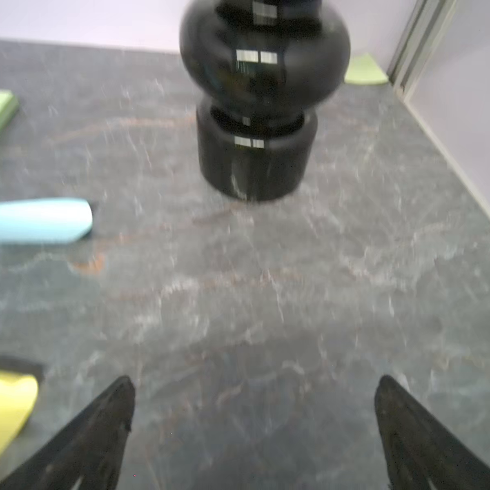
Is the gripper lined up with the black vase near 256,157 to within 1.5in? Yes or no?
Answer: No.
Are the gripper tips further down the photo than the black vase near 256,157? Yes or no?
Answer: Yes.
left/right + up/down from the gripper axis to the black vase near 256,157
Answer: Right: 0.001m / up: 0.051m.
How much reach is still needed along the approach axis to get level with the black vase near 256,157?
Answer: 0.123m.
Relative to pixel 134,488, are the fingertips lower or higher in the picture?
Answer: Higher.
